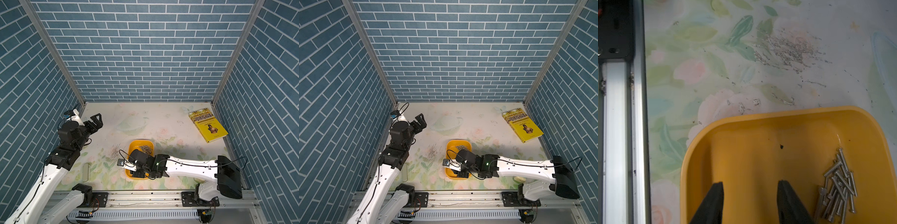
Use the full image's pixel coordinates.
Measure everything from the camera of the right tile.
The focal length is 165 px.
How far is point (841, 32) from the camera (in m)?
0.32
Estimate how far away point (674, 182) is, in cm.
20.5
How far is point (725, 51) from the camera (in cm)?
25.4
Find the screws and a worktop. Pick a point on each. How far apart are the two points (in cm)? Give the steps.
Screws: pixel (837, 191), depth ≈ 24.7 cm
Worktop: pixel (839, 5), depth ≈ 33.9 cm
Gap across the image ≈ 31.1 cm
Depth gap = 33.9 - 24.7 = 9.2 cm
Straight-line distance = √(gap across the image² + depth gap²) = √(31.1² + 9.2²) = 32.4 cm
